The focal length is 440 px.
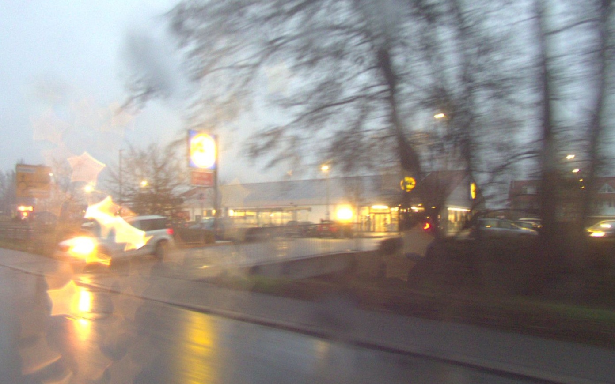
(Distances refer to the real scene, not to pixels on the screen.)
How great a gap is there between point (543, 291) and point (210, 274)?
8.05 meters

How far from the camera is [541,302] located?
8137 millimetres

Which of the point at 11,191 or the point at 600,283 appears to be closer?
the point at 600,283

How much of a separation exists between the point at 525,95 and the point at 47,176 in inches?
788

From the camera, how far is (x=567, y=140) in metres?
8.39

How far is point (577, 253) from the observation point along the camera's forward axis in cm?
795

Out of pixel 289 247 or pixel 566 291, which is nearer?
pixel 566 291

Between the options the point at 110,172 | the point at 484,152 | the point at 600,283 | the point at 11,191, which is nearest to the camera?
the point at 600,283

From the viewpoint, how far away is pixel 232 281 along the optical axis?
10.2 meters

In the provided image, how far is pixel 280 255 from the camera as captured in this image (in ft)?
41.5

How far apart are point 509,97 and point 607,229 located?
2693mm

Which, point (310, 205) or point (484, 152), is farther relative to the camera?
point (310, 205)

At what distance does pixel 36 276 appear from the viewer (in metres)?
12.6

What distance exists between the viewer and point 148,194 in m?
24.4

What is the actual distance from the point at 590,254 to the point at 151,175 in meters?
20.9

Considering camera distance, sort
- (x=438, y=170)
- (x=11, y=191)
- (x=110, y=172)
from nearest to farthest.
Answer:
1. (x=438, y=170)
2. (x=11, y=191)
3. (x=110, y=172)

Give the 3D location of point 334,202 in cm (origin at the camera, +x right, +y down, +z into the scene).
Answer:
(312, 123, 5441)

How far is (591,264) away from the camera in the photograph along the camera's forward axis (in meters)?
7.87

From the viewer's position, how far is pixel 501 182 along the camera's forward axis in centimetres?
866

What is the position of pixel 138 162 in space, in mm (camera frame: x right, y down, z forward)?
(-10536, -1836, 26644)

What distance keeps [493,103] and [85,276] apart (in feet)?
39.5

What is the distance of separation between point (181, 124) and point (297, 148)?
15.2 ft

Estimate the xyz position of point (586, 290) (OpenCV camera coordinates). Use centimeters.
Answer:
(463, 162, 785)
